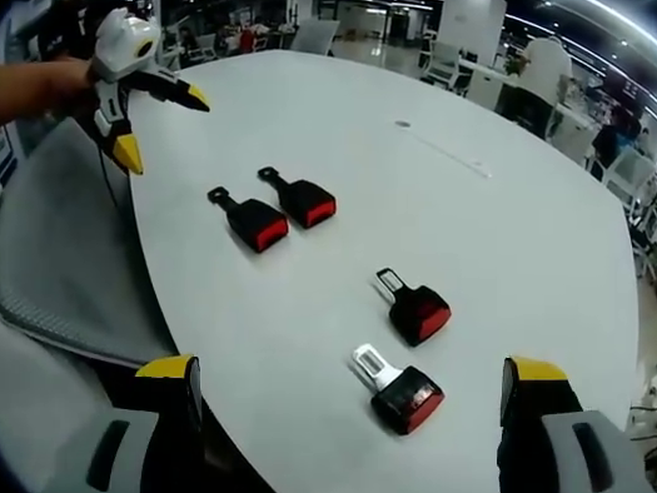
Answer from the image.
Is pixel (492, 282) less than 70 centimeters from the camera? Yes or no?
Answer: yes
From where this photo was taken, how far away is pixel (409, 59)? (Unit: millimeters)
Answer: Maybe 3507 millimeters.
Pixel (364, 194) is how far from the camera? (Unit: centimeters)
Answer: Looks like 41.7 centimeters.
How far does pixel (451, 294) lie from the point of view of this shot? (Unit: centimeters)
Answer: Roughly 29.7 centimeters from the viewpoint.
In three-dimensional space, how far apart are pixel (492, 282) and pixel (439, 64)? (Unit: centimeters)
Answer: It comes to 296.6 centimeters.
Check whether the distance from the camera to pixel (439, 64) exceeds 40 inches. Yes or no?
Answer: yes
